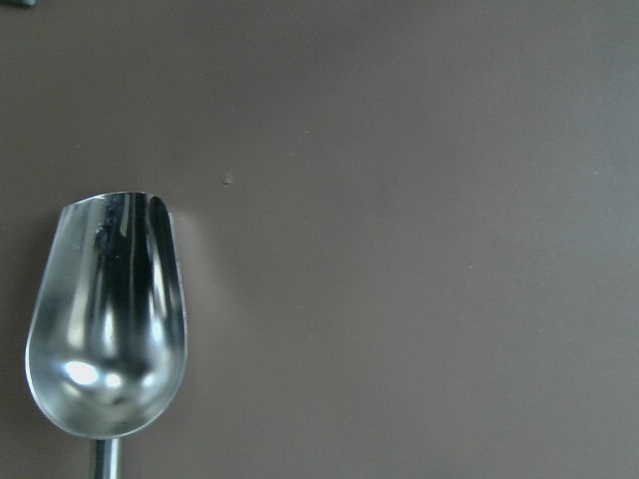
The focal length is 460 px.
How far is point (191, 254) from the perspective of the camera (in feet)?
1.026

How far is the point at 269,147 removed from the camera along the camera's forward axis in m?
0.306

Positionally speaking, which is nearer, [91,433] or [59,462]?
[91,433]

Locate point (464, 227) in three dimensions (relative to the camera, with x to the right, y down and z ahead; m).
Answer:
(0.095, -0.007, 0.304)

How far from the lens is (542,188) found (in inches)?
11.83

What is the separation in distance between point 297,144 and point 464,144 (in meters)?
0.110

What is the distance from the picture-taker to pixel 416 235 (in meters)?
0.306

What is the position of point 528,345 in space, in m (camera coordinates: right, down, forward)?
(0.138, 0.072, 0.307)

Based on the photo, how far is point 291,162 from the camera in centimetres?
30.6

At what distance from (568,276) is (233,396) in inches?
9.39

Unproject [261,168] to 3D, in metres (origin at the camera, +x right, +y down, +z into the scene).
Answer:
(-0.040, -0.047, 0.307)

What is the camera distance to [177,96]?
1.008 feet

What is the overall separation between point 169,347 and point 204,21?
21.7 centimetres

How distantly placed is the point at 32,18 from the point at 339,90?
8.38 inches

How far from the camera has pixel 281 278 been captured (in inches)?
12.25

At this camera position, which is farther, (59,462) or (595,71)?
(59,462)

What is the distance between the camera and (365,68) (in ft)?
0.987

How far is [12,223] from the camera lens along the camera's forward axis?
12.45 inches

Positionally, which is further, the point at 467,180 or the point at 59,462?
the point at 59,462

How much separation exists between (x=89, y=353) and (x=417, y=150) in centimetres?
24.7

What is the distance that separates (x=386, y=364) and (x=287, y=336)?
7.0 centimetres
